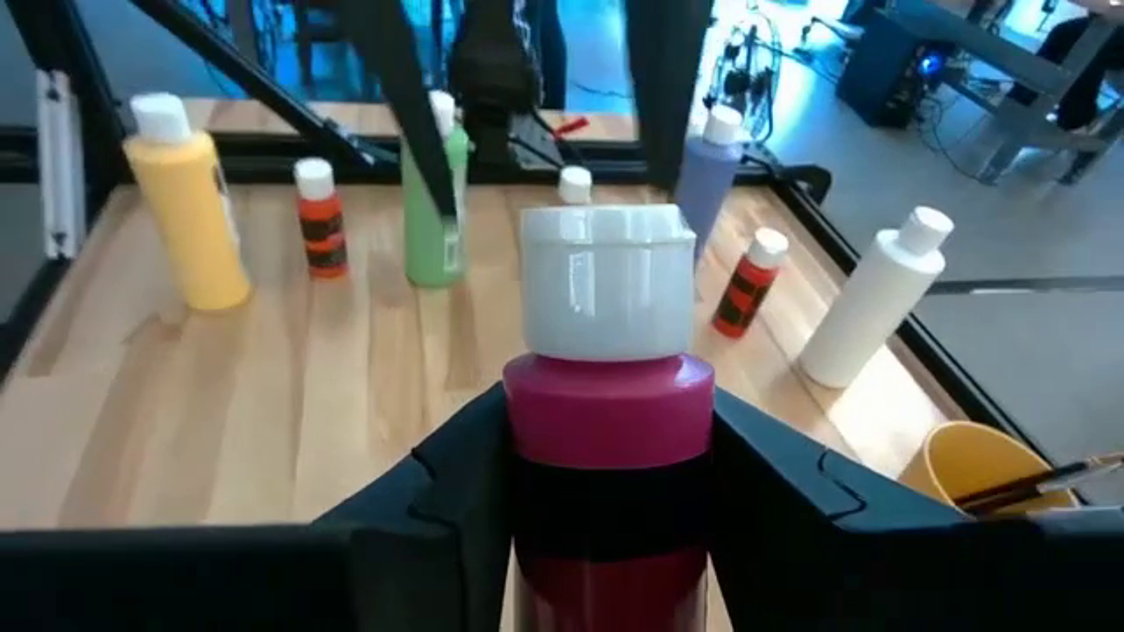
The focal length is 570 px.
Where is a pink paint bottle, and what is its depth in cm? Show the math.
Pixel: (610, 392)
Edge pixels: (511, 418), (710, 418)
Span in the image = 710 − 511 = 199 px
Actual span ≈ 3.0 cm
Depth = focal length × actual span ÷ span in the image = 570 × 3.0 ÷ 199 = 8.6 cm
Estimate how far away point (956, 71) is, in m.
3.02
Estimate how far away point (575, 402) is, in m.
0.08
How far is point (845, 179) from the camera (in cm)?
262.2
